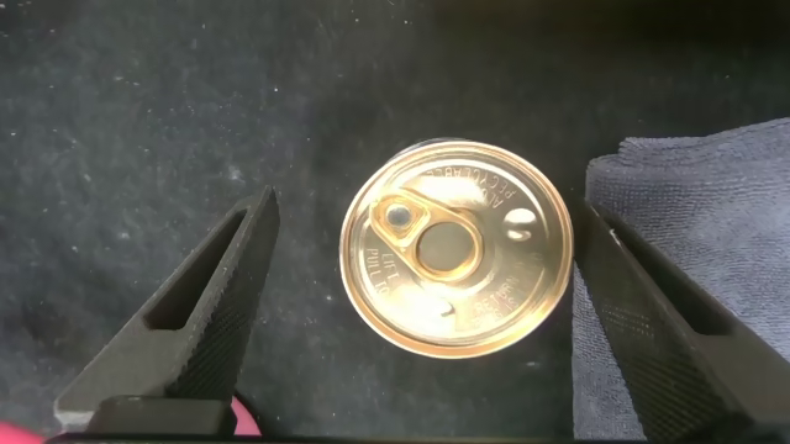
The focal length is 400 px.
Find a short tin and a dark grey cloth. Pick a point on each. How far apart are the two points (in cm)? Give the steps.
Short tin: pixel (457, 247), depth ~ 11.3 cm
Dark grey cloth: pixel (719, 220), depth ~ 11.9 cm
Gap across the image ~ 8.0 cm
Depth gap = 11.9 - 11.3 = 0.6 cm
Straight-line distance = sqrt(gap across the image**2 + depth gap**2) = sqrt(8.0**2 + 0.6**2) = 8.0 cm
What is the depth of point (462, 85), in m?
0.13
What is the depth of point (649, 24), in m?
0.12
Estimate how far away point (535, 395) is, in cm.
16.8
